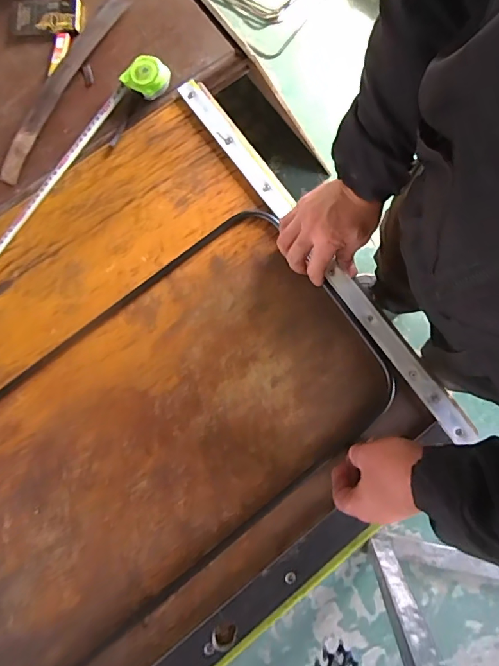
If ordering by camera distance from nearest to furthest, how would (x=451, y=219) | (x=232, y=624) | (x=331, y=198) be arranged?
(x=451, y=219), (x=331, y=198), (x=232, y=624)

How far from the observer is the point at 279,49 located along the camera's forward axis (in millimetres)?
1373

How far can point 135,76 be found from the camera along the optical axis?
0.610 metres

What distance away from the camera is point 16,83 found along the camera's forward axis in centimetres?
68.4

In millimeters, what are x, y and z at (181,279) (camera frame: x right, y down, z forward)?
(-90, -80, 635)

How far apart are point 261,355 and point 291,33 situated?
1.293m

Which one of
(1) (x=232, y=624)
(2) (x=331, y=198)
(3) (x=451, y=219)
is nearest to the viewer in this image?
(3) (x=451, y=219)

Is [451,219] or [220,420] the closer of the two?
[451,219]

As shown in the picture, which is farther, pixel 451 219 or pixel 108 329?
pixel 108 329

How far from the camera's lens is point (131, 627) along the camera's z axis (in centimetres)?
63.9

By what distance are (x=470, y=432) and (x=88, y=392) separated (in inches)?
19.83

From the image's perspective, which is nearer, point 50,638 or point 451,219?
point 451,219

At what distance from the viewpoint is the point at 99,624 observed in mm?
643

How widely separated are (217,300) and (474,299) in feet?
1.296

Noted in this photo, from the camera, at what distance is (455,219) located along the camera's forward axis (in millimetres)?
271

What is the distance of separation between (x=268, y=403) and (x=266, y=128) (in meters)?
1.111

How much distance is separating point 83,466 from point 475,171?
59.7 centimetres

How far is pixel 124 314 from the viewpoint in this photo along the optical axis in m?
0.647

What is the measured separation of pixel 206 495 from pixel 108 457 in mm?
136

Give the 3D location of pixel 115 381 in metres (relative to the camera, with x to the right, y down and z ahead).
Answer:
(-0.170, 0.055, 0.645)

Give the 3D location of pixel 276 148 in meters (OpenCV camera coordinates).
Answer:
(0.097, -0.646, 1.450)

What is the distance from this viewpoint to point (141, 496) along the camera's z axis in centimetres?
64.2

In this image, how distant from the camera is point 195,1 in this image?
63.7 centimetres
